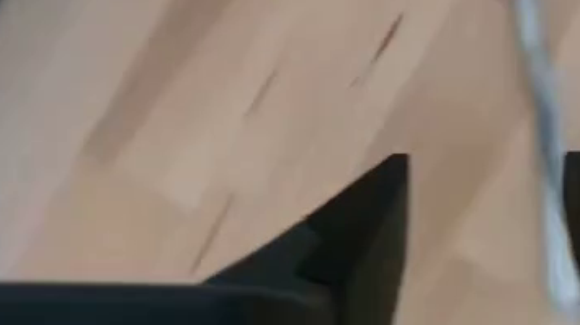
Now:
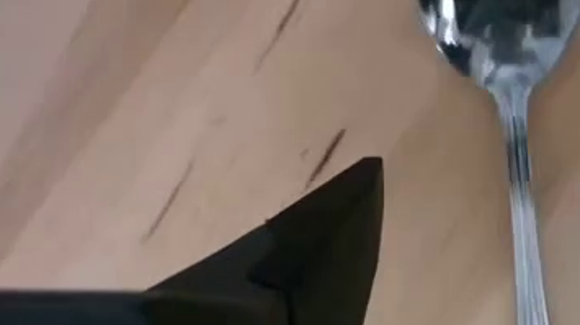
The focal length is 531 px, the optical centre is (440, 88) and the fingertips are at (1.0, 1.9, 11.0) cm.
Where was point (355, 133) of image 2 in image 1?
[410, 14]
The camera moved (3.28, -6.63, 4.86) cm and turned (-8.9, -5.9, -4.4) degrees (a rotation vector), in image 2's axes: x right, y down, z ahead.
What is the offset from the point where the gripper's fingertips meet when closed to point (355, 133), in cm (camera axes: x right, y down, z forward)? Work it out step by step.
Match in image 1: (410, 14)
Lens distortion: small
With the camera's turn undone = (410, 14) rotated by (8.9, 5.9, 4.4) degrees = (474, -73)
Parallax in y = -73 - 133 = -206 px
Pixels from centre = -73 - 88 = -161 px
Depth = (focal length × move down - pixels from centre × move ahead) / parallax = (531 × (-6.63) - (-161) × 4.86) / (-206) = (-3520.53 - (-782.46)) / (-206) = -2738.07 / (-206) = 13.3 cm
Right of the camera = (x - centre x) × depth / focal length = (355 - 440) × 13.3 / 531 = -2.1 cm
Down from the camera = (y - centre y) × depth / focal length = (133 - 88) × 13.3 / 531 = 1.1 cm
Offset = (right, down, depth) - fingertips = (-2.1, 1.1, 13.3) - (1.0, 1.9, 11.0) = (-3.1, -0.8, 2.3) cm
Is that point where the fingertips would close? no
